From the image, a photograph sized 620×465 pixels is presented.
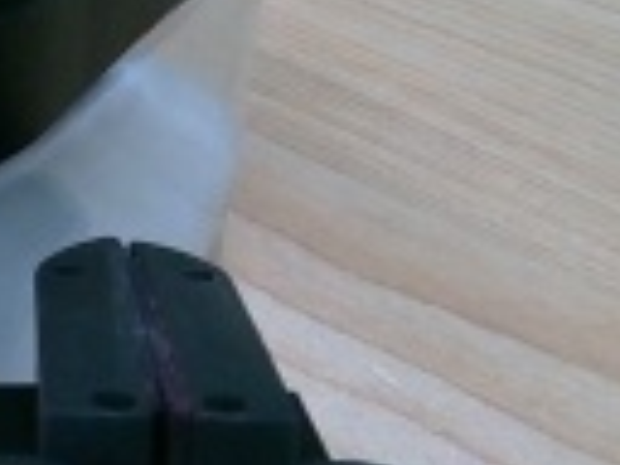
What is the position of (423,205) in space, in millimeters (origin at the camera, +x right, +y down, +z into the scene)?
(17, -4, 182)

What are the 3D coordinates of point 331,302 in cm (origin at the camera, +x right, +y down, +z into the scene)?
(0.3, 1.1, 16.4)

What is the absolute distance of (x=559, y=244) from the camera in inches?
7.08

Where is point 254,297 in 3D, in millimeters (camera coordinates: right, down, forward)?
(-9, 10, 162)

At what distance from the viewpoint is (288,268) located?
0.549 feet

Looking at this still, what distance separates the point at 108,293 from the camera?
9.5 centimetres

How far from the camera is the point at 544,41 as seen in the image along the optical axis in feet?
0.714

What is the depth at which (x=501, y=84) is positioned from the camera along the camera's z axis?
20.7cm

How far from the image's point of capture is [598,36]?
0.724 feet

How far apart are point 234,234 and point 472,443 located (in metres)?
0.048

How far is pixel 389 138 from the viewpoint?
0.629 ft

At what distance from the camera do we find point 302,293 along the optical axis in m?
0.164

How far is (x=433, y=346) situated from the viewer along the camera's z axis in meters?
0.161

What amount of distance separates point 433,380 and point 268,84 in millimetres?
67
